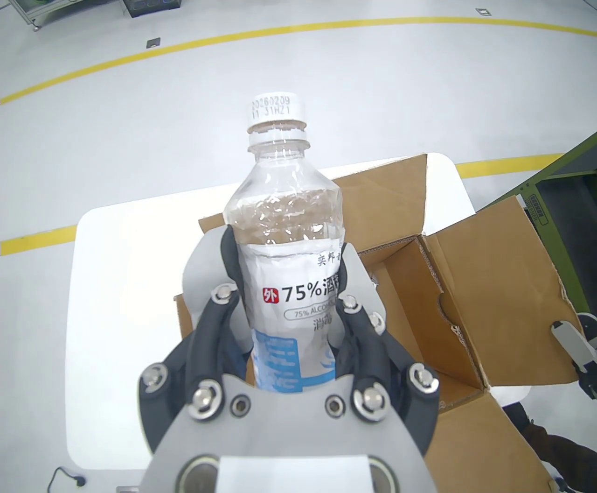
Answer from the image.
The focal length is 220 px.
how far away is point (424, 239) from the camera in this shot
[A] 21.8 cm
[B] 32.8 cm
B
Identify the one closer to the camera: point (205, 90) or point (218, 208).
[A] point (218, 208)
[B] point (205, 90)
A
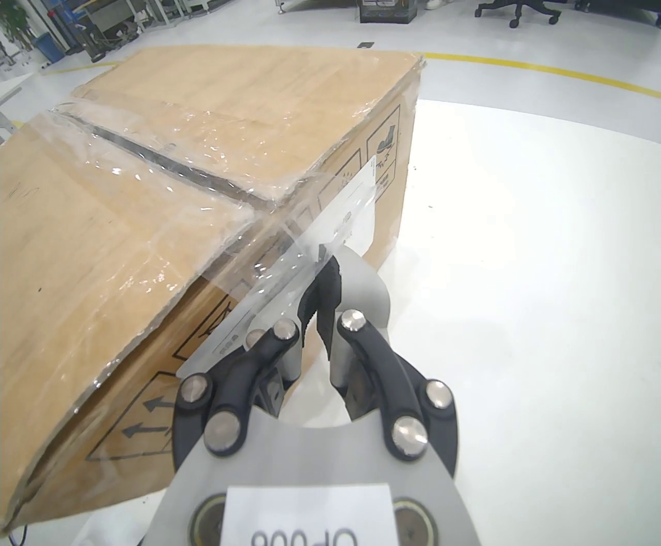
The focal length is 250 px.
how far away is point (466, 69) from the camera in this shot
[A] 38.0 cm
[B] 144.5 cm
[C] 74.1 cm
B
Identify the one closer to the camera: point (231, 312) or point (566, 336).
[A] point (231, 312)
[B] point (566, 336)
A
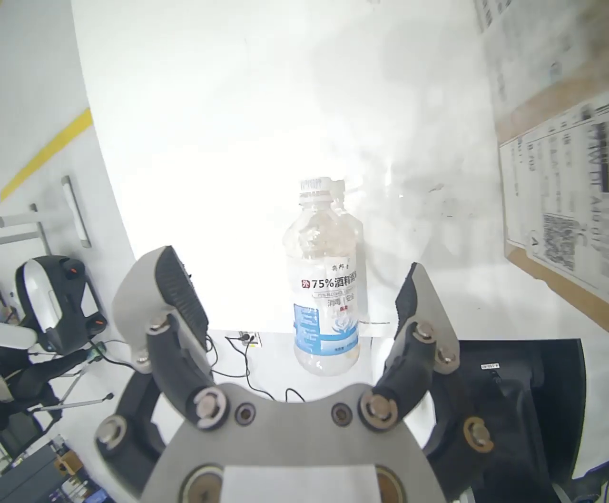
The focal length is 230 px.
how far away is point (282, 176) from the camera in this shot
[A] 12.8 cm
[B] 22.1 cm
B
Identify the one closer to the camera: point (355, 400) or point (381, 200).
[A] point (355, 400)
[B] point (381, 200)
A
